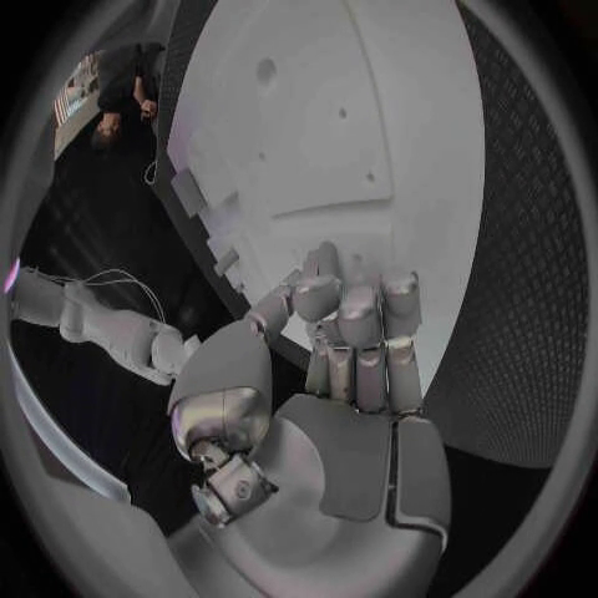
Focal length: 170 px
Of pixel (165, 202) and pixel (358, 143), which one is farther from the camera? Pixel (165, 202).
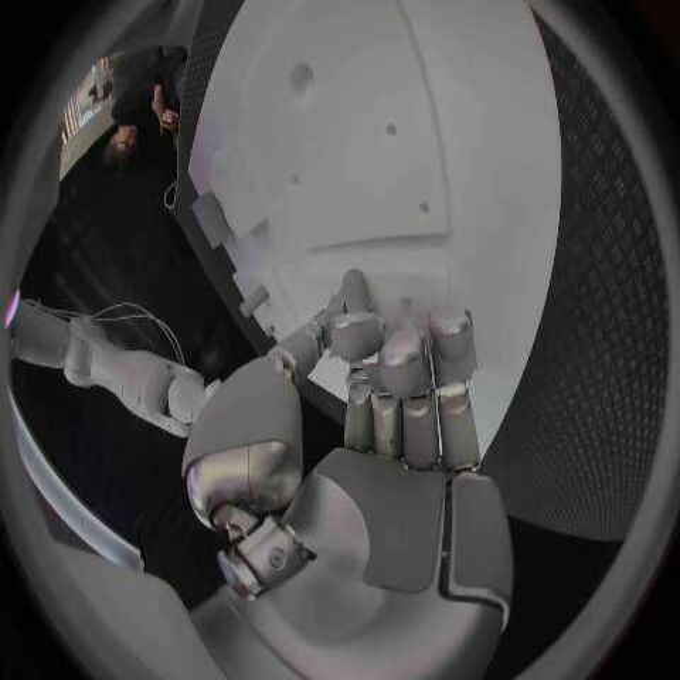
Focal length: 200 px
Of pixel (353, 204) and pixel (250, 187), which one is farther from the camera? Pixel (250, 187).
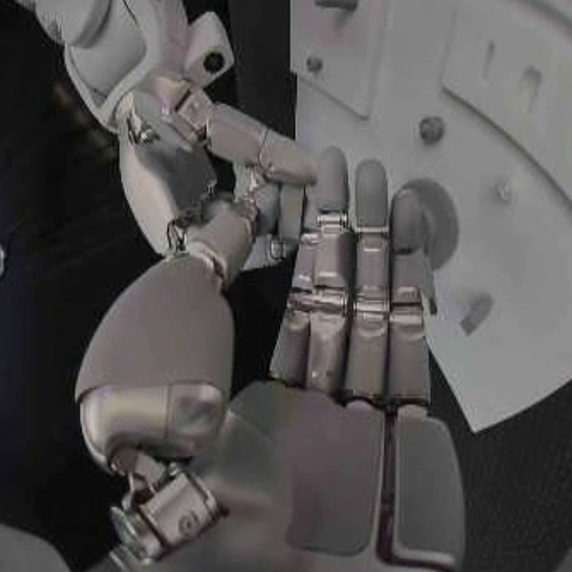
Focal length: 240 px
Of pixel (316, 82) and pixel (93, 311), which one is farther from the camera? Pixel (93, 311).
